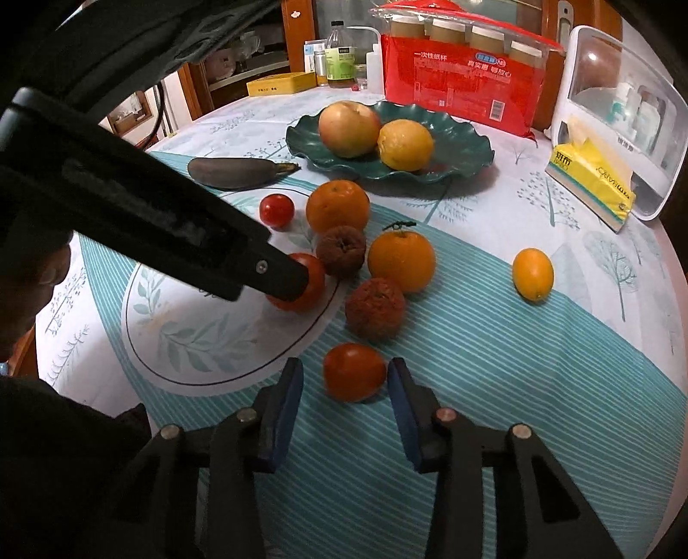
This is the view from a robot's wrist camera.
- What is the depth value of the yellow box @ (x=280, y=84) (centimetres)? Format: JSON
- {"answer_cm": 49}
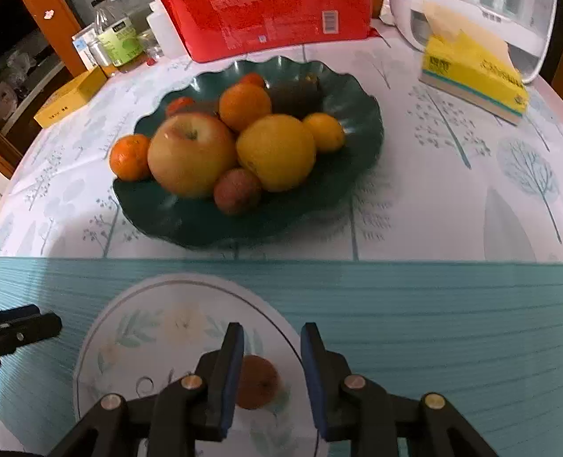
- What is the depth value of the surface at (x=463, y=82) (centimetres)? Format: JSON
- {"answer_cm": 22}
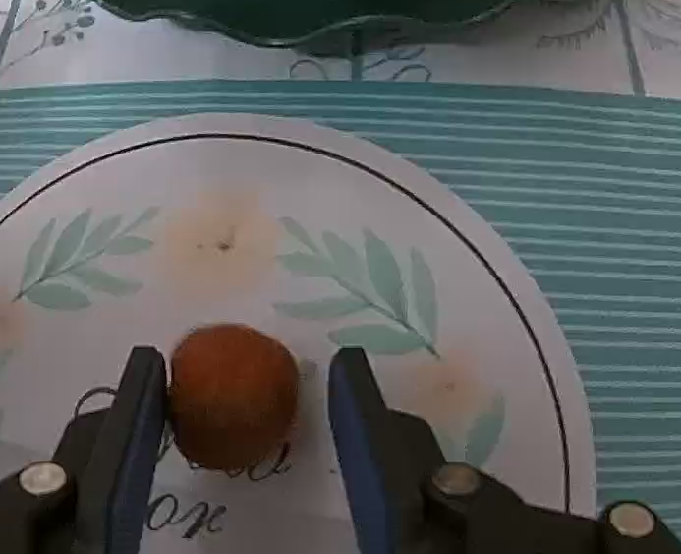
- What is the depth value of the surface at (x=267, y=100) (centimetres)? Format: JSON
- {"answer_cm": 16}
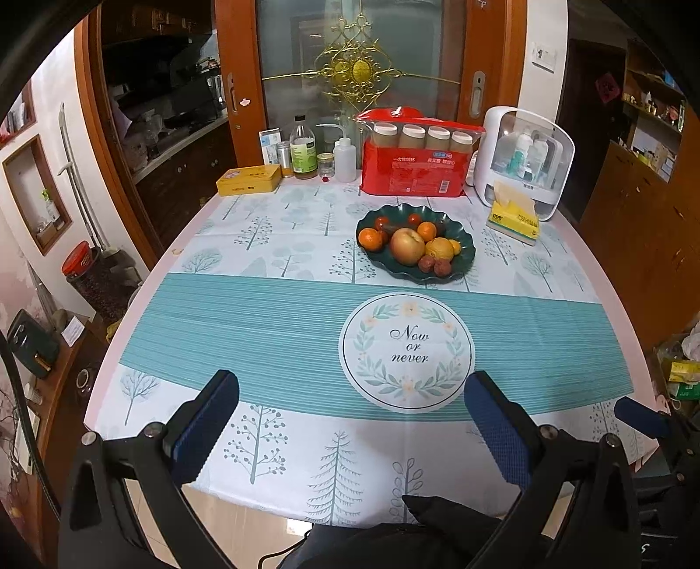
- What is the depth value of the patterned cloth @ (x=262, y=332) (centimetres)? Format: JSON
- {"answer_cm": 40}
